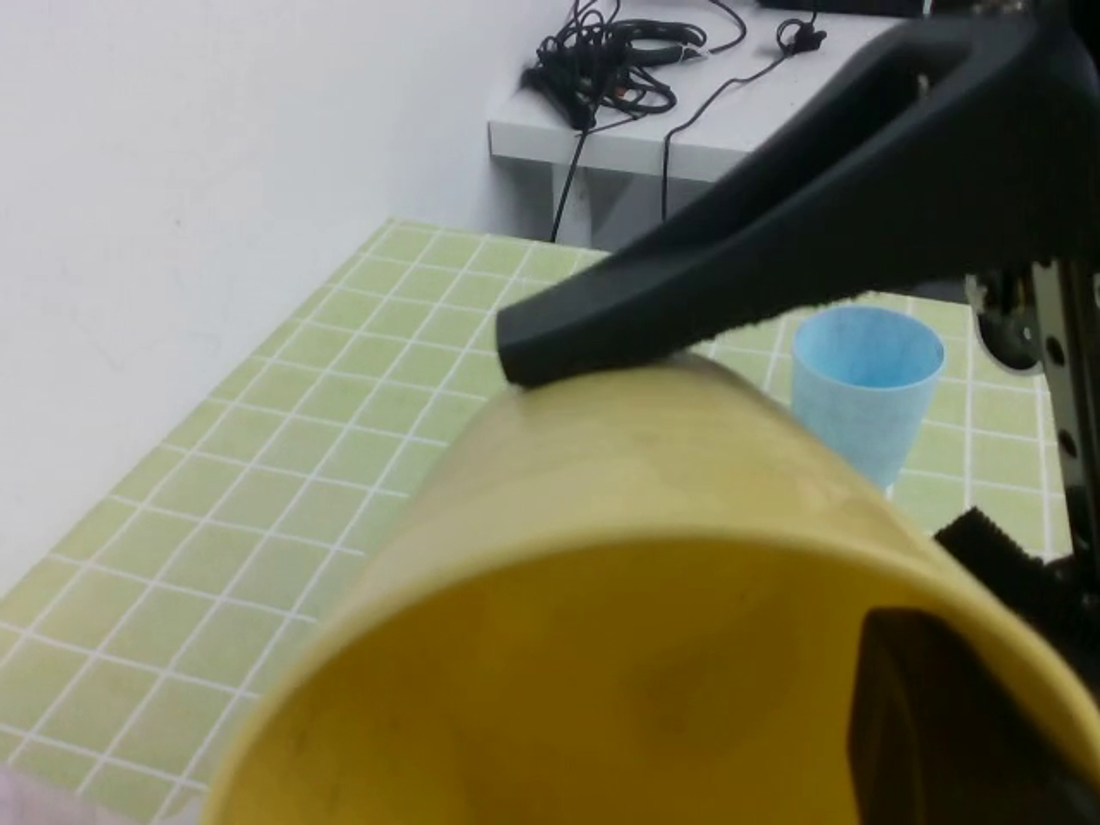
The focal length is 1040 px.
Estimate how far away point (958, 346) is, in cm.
72.8
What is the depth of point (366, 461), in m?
0.642
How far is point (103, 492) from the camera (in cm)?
62.4
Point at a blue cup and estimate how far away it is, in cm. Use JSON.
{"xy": [868, 361], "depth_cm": 58.9}
